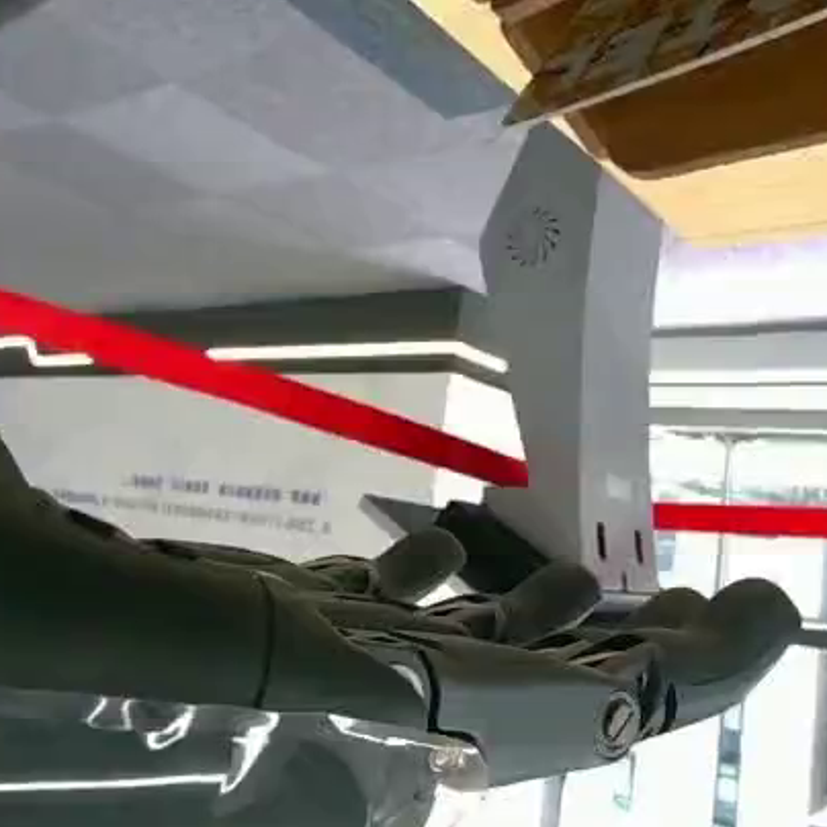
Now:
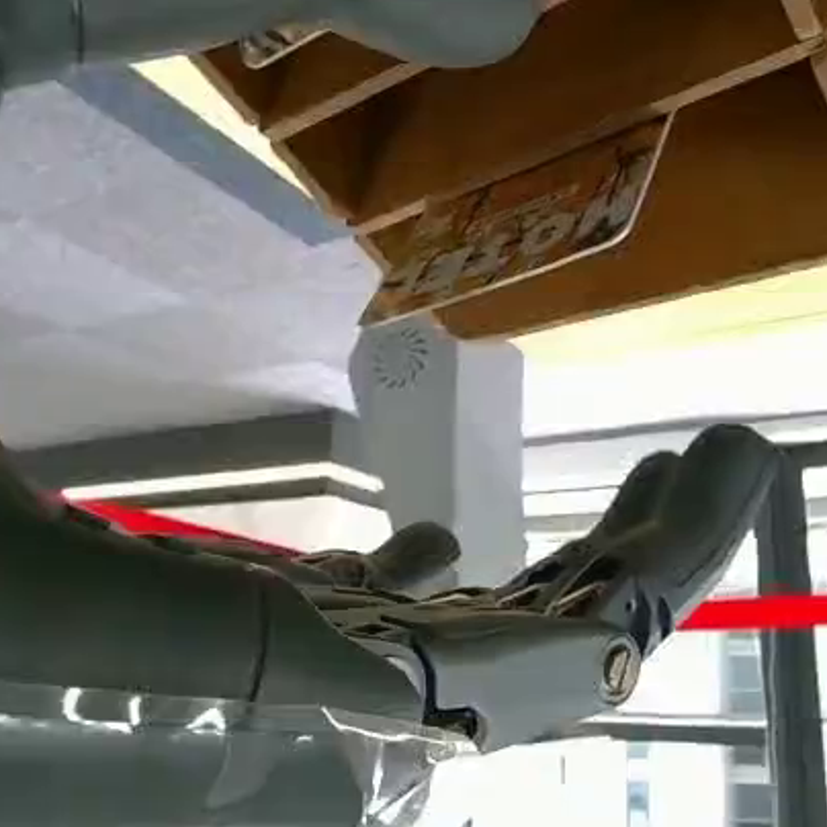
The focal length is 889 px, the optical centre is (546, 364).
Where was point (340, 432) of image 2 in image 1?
[468, 311]
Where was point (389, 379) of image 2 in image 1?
[521, 258]
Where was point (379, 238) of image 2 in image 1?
[531, 26]
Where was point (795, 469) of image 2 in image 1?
out of view
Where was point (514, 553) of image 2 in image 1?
[634, 443]
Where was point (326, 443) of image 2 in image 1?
[454, 320]
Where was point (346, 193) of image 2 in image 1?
out of view
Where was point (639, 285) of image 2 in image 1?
out of view
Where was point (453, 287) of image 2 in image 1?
[642, 67]
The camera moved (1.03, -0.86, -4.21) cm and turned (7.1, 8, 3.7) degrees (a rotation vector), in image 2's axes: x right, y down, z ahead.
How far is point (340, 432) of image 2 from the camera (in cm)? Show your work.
Same point in image 1: (468, 311)
Lens distortion: small
With the camera's turn undone = (468, 311) rotated by (-7.1, -8, -3.7) degrees = (341, 431)
Disparity in x = 341 - 340 = 1 px, too small to triangulate
Depth ≈ 275.7 cm
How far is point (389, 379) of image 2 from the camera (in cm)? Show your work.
Same point in image 1: (521, 258)
Lens distortion: small
With the camera's turn undone = (521, 258) rotated by (-7.1, -8, -3.7) degrees = (393, 374)
Disparity in y = 374 - 379 = -5 px, too small to triangulate
Depth ≈ 125.5 cm
